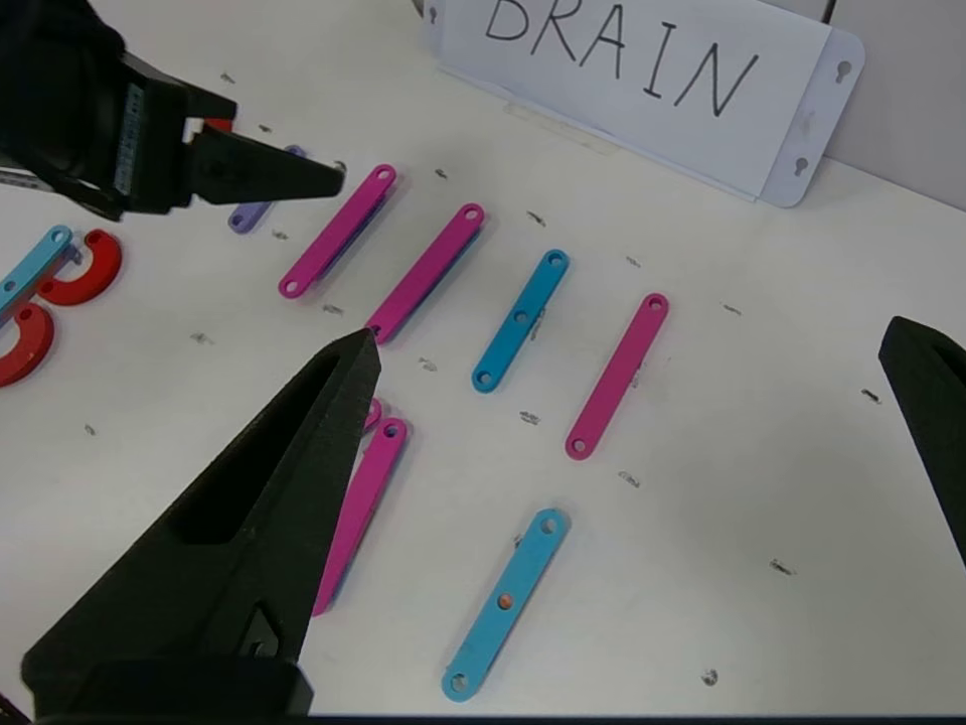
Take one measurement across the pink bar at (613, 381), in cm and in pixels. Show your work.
True span ≈ 13.0 cm
Edges: (572, 458), (662, 294)
Span in the image = sqrt((662 - 572)^2 + (458 - 294)^2) = 187 px
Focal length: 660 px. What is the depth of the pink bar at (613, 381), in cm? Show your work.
Depth = focal length * true span / span in the image = 660 * 13.0 / 187 = 45.9 cm
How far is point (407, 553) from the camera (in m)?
0.408
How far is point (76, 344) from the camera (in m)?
0.483
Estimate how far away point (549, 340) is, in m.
0.456
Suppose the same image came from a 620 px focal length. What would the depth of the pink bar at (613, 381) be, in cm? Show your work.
Depth = focal length * true span / span in the image = 620 * 13.0 / 187 = 43.1 cm
